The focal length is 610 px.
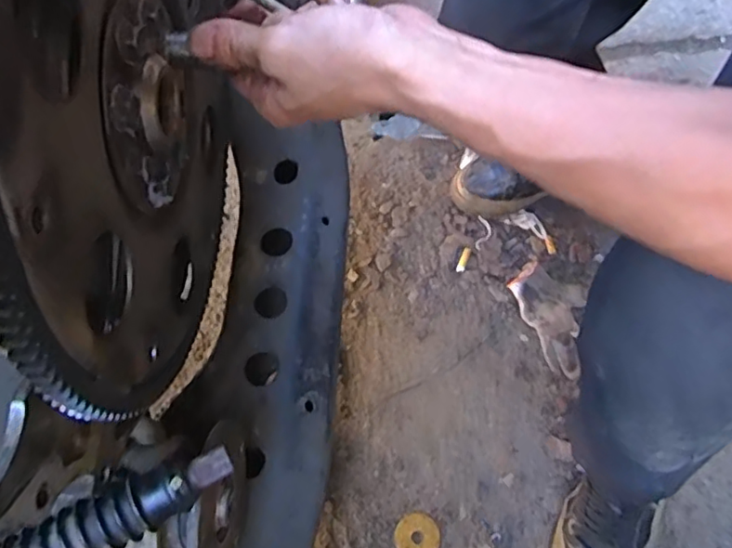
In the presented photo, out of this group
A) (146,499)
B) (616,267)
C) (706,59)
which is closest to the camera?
(146,499)

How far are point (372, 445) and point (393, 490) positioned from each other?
0.217 feet

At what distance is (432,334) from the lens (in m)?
0.902

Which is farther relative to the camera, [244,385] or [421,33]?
[244,385]

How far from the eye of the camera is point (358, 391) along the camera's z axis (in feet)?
2.873

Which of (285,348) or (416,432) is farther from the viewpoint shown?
(416,432)

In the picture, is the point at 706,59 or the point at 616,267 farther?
the point at 706,59

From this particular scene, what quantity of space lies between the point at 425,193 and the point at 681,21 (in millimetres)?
591

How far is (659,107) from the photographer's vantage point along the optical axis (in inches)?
10.43

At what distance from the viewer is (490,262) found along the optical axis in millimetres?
929

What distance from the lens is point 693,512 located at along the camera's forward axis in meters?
0.784

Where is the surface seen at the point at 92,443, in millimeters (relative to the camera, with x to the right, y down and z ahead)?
(-142, 88, 312)

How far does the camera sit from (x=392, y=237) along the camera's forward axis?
38.19 inches

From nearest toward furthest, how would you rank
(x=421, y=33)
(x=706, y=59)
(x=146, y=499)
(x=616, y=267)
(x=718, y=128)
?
(x=718, y=128), (x=421, y=33), (x=146, y=499), (x=616, y=267), (x=706, y=59)

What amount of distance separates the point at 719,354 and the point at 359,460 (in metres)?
0.602

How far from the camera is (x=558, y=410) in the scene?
83.9 cm

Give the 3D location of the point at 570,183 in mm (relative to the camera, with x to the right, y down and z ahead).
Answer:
(92, -41, 273)

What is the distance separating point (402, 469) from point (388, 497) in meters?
0.041

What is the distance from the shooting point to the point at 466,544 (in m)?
0.785

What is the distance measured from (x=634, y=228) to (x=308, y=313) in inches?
13.04

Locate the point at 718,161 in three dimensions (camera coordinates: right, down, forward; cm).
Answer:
(14.0, -4.5, 24.3)

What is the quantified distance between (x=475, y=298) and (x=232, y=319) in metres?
0.460

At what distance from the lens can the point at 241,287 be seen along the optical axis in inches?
22.40
